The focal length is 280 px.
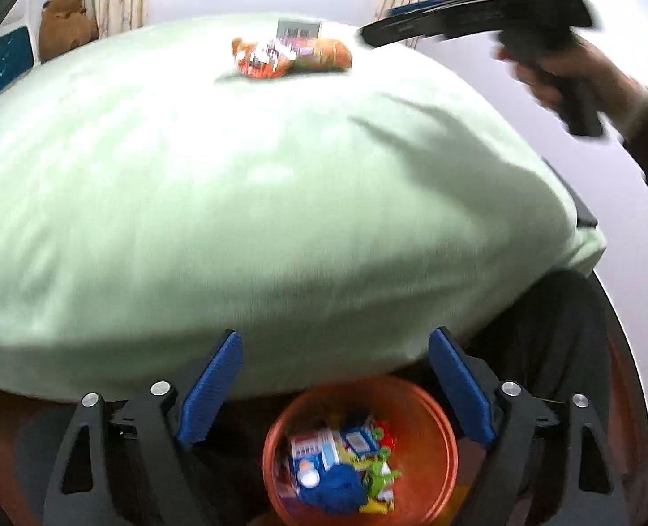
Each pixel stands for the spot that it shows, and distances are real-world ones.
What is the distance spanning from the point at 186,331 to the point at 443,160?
20.1 centimetres

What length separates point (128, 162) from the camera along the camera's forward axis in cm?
13.1

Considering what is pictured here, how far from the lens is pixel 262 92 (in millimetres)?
207

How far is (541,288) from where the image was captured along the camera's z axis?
24.7 centimetres

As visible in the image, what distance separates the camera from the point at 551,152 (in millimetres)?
1024

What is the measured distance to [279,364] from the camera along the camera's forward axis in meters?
0.175

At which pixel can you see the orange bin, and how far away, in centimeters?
[429, 423], 28.9 centimeters

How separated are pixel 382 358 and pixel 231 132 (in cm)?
20.1

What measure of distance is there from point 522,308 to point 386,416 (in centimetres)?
24.8

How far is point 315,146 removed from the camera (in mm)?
160

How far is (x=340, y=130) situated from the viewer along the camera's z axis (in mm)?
178

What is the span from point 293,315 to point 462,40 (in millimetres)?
2250

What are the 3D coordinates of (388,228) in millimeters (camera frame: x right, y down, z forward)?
(33, -18, 140)

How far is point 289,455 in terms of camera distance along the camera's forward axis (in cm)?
33.7

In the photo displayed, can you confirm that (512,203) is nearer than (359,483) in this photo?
Yes

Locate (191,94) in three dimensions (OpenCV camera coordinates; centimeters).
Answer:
(-12.3, -15.2, 19.6)

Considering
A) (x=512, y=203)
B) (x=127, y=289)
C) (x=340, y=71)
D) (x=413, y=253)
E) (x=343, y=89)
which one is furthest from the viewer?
(x=340, y=71)

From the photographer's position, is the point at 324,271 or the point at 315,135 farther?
the point at 315,135
